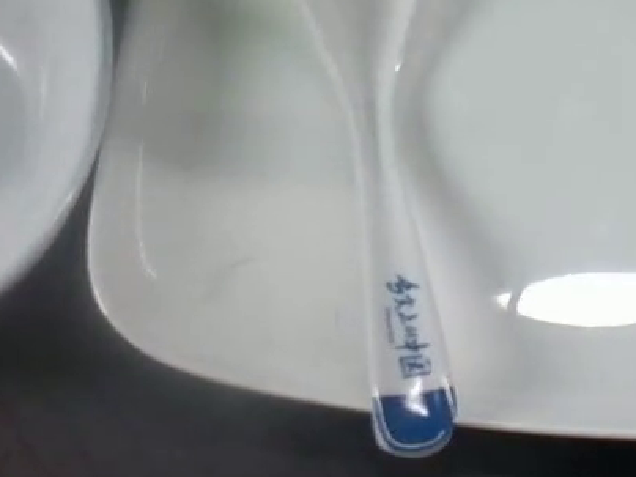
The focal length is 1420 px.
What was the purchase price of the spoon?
The photo cannot show that.

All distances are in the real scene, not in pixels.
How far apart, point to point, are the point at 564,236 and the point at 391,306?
1.9 inches

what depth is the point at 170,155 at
14.7 inches

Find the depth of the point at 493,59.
14.9 inches

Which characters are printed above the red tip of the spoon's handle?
The tip is blue, not red.

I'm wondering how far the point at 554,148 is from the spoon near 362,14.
2.5 inches

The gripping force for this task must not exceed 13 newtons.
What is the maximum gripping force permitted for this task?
The maximum permitted gripping force is 13 newtons.

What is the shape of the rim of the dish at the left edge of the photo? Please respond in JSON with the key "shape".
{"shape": "curved"}

